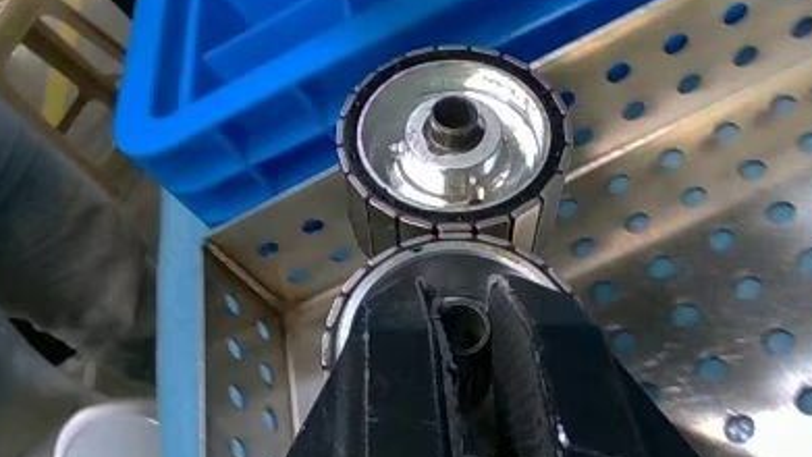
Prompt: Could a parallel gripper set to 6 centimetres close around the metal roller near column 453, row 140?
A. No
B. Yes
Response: B

